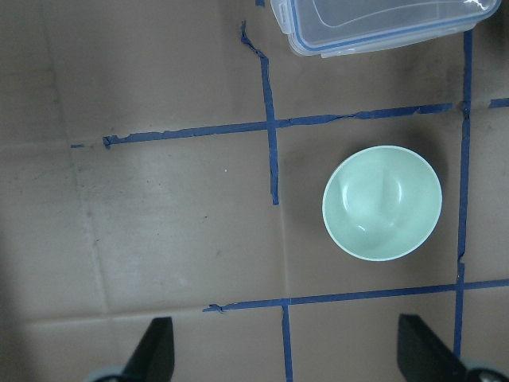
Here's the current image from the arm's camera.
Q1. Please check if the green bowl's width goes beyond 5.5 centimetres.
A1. yes

